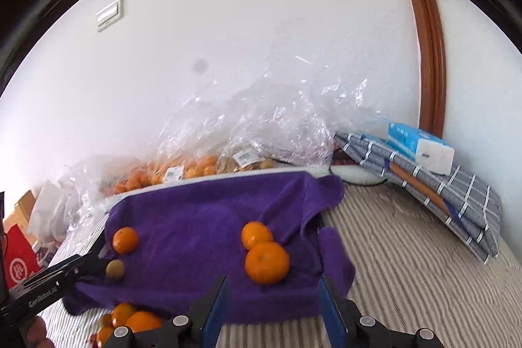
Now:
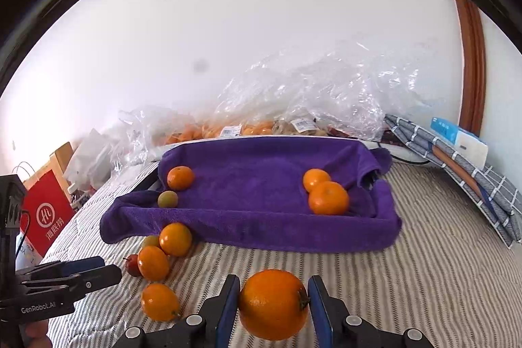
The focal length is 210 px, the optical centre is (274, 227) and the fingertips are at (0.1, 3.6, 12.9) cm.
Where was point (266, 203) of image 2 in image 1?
[206, 267]
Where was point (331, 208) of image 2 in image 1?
[269, 275]
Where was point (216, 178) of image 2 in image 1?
[158, 238]
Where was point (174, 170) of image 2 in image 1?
[118, 235]
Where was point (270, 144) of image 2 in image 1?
[209, 189]
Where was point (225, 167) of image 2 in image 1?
[167, 221]
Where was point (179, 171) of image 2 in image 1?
[122, 235]
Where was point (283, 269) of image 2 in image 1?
[227, 342]
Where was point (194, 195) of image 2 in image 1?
[139, 260]
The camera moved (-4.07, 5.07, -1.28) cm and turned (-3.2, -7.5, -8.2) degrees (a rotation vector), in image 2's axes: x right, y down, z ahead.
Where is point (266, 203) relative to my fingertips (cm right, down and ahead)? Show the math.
Match in image 1: (206, 267)
Lens distortion: small
Corrected for the turn = (206, 267) rotated by (3.2, 7.5, 8.2) degrees = (232, 246)
Parallax in y = 246 − 203 = 43 px
Pixels from centre = 246 − 227 = 19 px
Depth = (focal length × move down − pixels from centre × move ahead) / parallax = (210 × 5.07 − 19 × (-1.28)) / 43 = (1064.7 − (-24.32)) / 43 = 1089.02 / 43 = 25.3 cm
Right of the camera = (x − centre x) × depth / focal length = (266 − 274) × 25.3 / 210 = -1.0 cm
Down from the camera = (y − centre y) × depth / focal length = (203 − 227) × 25.3 / 210 = -2.9 cm
From the fingertips = (right, down, depth) − fingertips = (-1.0, -2.9, 25.3) − (0.1, 3.6, 12.9) = (-1.1, -6.5, 12.4) cm
Between the fingers? no
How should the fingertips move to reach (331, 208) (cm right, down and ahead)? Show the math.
Match in image 1: (269, 275)
Lens distortion: small
Corrected for the turn = (269, 275) rotated by (3.2, 7.5, 8.2) degrees = (290, 264)
Parallax in y = 264 − 208 = 56 px
Pixels from centre = 264 − 227 = 37 px
Depth = (focal length × move down − pixels from centre × move ahead) / parallax = (210 × 5.07 − 37 × (-1.28)) / 56 = (1064.7 − (-47.36)) / 56 = 1112.06 / 56 = 19.9 cm
Right of the camera ≈ 5.6 cm
Down from the camera ≈ -1.8 cm
From the fingertips = (right, down, depth) − fingertips = (5.6, -1.8, 19.9) − (0.1, 3.6, 12.9) = (5.5, -5.4, 7.0) cm
Between the fingers? no
